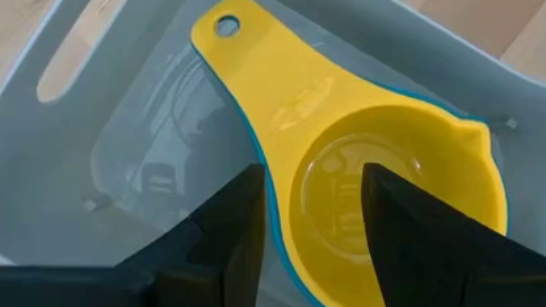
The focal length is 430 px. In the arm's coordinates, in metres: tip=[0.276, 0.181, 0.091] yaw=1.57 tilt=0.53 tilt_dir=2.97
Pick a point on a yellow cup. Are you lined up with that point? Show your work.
Yellow cup: at (331, 122)
Spot straight below the gripper: (291, 179)
Error right in the picture ~ 0.014 m
Error up in the picture ~ 0.019 m
Picture right, in the arm's axes = (cos(yaw), sin(yaw)) = (cos(1.57), sin(1.57)) = (0.001, 1.000)
Picture up, in the arm's axes = (-sin(yaw), cos(yaw)) = (-1.000, 0.001)
Move = error right * picture right + error up * picture up = 0.014 * (0.001, 1.000) + 0.019 * (-1.000, 0.001) = (-0.019, 0.014) m
Target = tip + move = (0.276, 0.181) + (-0.019, 0.014) = (0.257, 0.195) m
Length of the move = sqrt((-0.019)**2 + 0.014**2) = 0.024 m
Lined up (within 0.02 m)? 0.024 >= 0.02, so no
